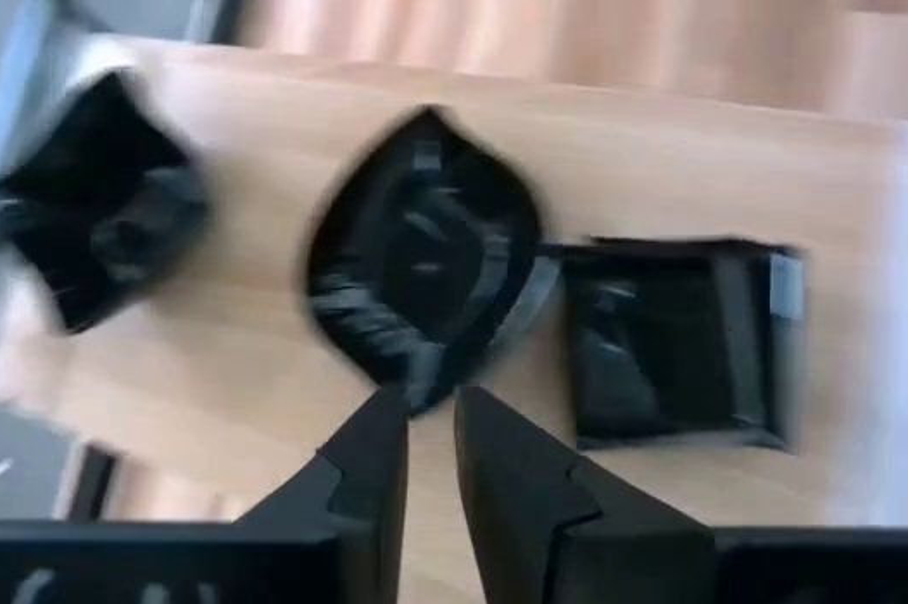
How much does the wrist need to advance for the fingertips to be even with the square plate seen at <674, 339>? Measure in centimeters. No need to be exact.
7 cm
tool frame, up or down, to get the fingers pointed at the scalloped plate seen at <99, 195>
Up
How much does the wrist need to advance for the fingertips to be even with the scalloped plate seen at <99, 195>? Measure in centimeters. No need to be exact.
16 cm
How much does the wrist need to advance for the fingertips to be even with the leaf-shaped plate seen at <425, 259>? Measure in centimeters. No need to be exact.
11 cm
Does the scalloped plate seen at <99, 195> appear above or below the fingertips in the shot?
Above
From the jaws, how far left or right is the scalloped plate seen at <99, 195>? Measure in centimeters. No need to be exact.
Left 14 cm
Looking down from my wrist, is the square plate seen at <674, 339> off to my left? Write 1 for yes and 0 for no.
0
